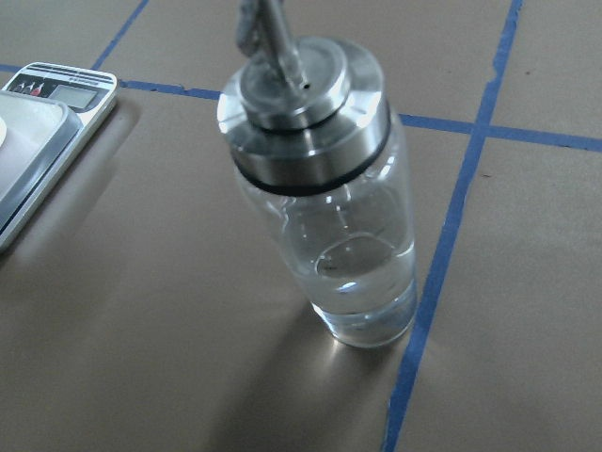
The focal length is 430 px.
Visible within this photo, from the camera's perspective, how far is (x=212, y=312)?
28.8 centimetres

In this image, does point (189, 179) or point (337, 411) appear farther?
point (189, 179)

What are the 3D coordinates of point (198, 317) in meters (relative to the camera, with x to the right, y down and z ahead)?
(-0.069, 0.062, 0.288)

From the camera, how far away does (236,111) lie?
12.8 centimetres

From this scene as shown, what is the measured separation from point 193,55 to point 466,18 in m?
0.25

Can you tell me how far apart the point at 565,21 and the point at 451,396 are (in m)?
0.29

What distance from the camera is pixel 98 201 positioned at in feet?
1.19

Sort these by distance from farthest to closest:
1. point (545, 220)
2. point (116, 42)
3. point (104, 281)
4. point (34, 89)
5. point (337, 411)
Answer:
point (116, 42) → point (34, 89) → point (104, 281) → point (545, 220) → point (337, 411)

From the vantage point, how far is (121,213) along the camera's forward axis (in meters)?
0.35

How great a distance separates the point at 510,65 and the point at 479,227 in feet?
0.46

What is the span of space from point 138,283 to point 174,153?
117 millimetres

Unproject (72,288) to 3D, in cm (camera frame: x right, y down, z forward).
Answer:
(-17.2, 4.8, 32.6)

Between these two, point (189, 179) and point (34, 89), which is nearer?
point (189, 179)

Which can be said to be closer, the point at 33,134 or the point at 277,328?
the point at 277,328

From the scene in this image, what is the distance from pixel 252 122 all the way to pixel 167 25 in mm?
412

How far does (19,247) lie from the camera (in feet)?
1.19

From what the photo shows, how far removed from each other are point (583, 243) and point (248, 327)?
20.5 cm

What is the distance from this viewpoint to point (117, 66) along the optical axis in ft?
1.49

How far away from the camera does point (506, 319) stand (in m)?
0.24

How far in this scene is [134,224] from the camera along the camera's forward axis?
0.34m

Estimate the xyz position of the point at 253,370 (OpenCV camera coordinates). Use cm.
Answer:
(-2.9, 8.8, 26.1)

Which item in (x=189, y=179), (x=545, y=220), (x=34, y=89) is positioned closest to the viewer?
(x=545, y=220)

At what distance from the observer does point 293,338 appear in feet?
0.87
